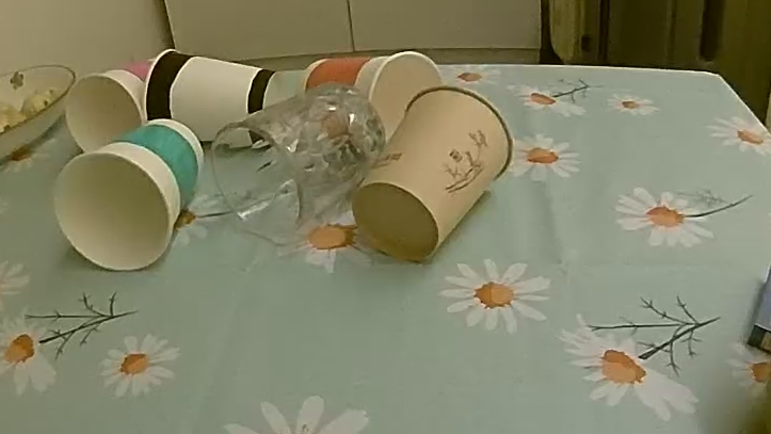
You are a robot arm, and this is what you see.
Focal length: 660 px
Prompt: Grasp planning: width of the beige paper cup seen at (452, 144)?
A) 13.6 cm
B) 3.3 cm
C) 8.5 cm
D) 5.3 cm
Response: D

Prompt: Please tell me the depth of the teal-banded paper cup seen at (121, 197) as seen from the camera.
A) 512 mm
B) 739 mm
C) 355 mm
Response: C

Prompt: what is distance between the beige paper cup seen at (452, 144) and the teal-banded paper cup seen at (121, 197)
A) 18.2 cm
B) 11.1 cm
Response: A

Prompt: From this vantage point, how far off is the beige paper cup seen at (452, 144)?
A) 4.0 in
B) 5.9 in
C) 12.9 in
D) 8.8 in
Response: C

